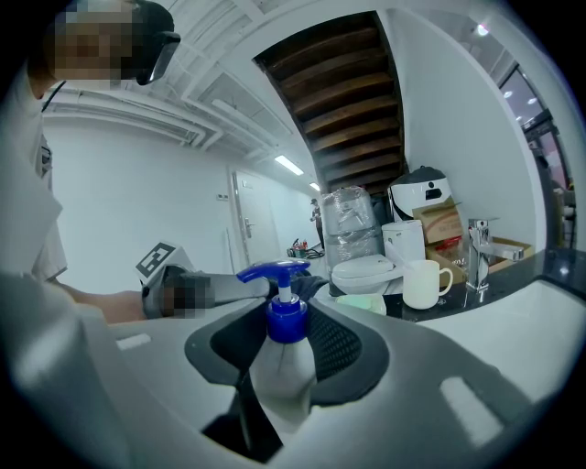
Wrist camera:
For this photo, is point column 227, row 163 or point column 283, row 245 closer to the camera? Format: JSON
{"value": "point column 227, row 163"}
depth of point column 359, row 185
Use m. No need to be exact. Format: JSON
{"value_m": 2.0}
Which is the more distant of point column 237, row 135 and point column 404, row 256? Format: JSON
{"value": "point column 237, row 135"}
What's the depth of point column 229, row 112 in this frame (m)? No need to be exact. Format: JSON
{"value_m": 1.3}
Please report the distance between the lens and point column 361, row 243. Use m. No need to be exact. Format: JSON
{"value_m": 1.2}
